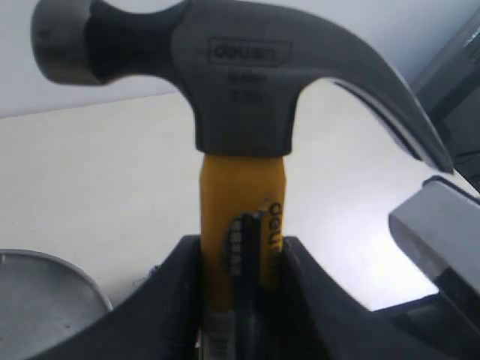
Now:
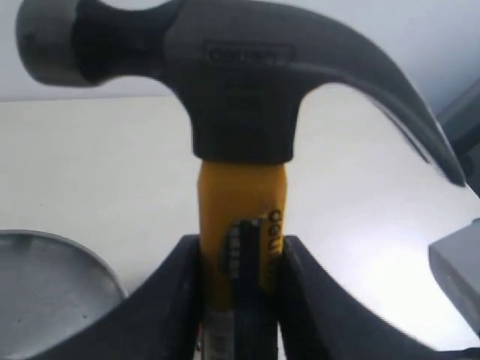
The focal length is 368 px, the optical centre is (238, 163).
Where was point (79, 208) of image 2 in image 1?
[52, 221]
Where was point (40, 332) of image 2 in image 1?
[23, 348]
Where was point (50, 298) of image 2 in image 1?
[30, 313]
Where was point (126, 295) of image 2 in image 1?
[107, 301]
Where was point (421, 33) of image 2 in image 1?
[383, 4]
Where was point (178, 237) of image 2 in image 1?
[156, 237]
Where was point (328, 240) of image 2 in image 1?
[309, 221]
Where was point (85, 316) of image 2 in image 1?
[67, 327]
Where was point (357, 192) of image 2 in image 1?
[335, 170]
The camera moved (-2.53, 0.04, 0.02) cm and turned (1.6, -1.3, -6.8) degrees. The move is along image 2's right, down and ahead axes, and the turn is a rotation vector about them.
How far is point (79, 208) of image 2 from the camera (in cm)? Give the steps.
In image 1: (52, 221)
Lens distortion: small
With the camera's turn undone = (52, 221) rotated by (-1.6, 1.3, 6.8) degrees = (56, 209)
Shift in x = 56 − 79 = -23 px
Pixels from centre = 56 − 238 = -182 px
Depth = (focal length × move right − pixels from centre × move ahead) ÷ shift = (368 × (-2.53) − (-182) × 0.02) ÷ (-23) = (-931.04 − (-3.64)) ÷ (-23) = -927.4 ÷ (-23) = 40.3 cm
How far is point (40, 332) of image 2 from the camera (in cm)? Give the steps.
In image 1: (23, 348)
Lens distortion: small
With the camera's turn undone = (23, 348) rotated by (-1.6, 1.3, 6.8) degrees = (10, 332)
Shift in x = 10 − 40 = -30 px
Pixels from centre = 10 − 238 = -228 px
Depth = (focal length × move right − pixels from centre × move ahead) ÷ shift = (368 × (-2.53) − (-228) × 0.02) ÷ (-30) = (-931.04 − (-4.56)) ÷ (-30) = -926.48 ÷ (-30) = 30.9 cm
